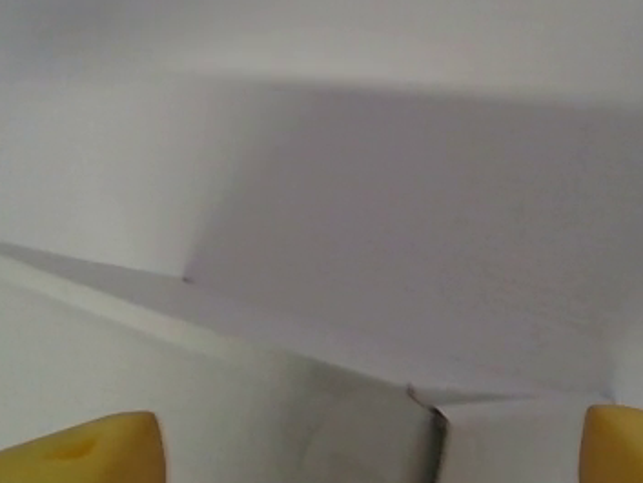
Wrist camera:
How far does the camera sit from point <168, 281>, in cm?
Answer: 24.6 centimetres
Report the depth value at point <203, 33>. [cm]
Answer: 27.6 centimetres
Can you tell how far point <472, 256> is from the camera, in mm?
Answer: 199 millimetres
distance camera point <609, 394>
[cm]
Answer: 17.3 centimetres
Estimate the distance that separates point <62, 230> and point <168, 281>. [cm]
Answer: 8.0 centimetres
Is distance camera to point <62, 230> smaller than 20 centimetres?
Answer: no
